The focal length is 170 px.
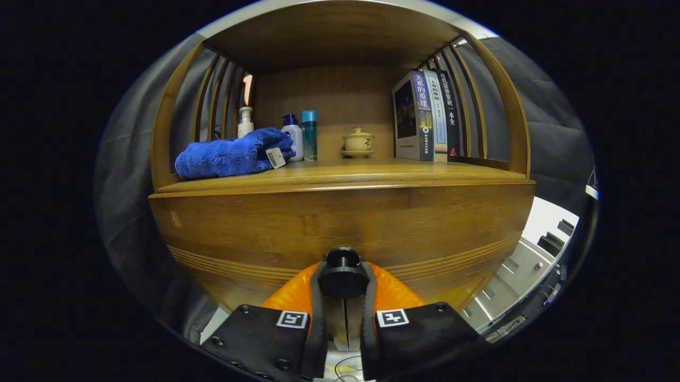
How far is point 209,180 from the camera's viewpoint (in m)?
0.170

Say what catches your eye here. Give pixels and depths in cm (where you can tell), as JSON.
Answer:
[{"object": "white bottle", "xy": [294, 137]}, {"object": "countertop", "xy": [404, 172]}, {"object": "folded blue towel", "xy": [230, 155], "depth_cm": 18.1}, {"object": "round black knob", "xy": [343, 274]}, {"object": "small lidded teacup", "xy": [357, 142], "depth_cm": 41.4}, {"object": "pump bottle", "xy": [244, 121], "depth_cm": 37.3}]

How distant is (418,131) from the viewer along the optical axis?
31.9 centimetres

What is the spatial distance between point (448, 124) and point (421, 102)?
0.083 meters

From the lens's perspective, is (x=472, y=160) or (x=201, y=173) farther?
(x=472, y=160)

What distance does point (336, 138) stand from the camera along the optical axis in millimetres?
497

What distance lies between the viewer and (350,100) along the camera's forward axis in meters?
0.457

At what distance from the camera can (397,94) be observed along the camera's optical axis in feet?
1.301

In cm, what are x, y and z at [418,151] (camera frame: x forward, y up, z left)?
(33.2, 11.3, -15.6)

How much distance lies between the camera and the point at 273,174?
17.4 cm

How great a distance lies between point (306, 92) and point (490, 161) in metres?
0.538

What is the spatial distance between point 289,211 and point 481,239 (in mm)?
234

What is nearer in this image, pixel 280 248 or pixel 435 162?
pixel 280 248

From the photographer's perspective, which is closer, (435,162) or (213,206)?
(213,206)

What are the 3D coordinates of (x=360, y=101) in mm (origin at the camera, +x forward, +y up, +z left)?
(458, 345, -50)

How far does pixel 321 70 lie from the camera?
41.5 cm

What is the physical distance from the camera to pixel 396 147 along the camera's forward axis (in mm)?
509

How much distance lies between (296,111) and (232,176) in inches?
15.65
